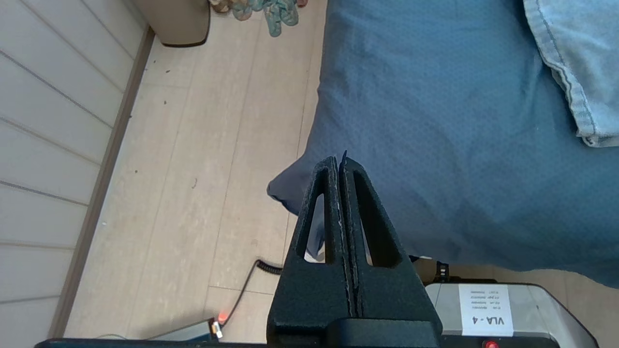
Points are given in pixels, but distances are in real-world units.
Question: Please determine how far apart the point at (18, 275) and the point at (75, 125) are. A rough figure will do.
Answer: The distance is about 41 centimetres.

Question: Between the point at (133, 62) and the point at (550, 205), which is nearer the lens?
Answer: The point at (550, 205).

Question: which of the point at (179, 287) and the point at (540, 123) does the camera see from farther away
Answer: The point at (179, 287) is further.

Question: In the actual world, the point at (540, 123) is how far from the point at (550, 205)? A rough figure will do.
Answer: About 10 centimetres.

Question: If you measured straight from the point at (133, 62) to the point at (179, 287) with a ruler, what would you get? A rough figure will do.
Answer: Around 76 centimetres, point to point.

